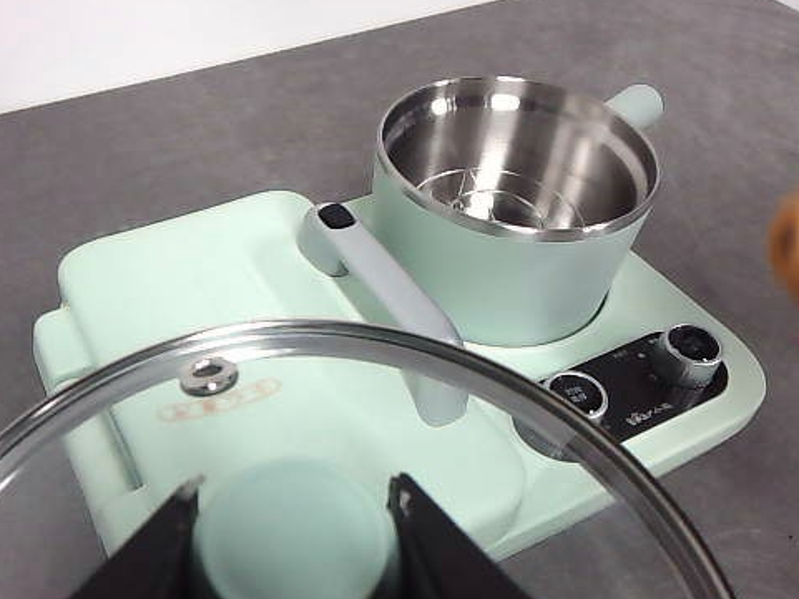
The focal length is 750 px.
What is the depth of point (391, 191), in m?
0.41
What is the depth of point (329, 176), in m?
0.64
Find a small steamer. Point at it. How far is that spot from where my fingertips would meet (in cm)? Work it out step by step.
Where the fingertips would meet: pixel (300, 505), depth ≈ 12.3 cm
Small steamer: pixel (507, 239), depth ≈ 37.8 cm
Ahead = object depth - fingertip depth = 37.8 - 12.3 = 25.5 cm
Right of the fingertips ≈ 10.5 cm
Down from the fingertips ≈ -7.2 cm
Distance = sqrt(ahead^2 + right^2 + down^2) = sqrt(25.5^2 + 10.5^2 + (-7.2)^2) = 28.5 cm
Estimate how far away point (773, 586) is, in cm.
40.1
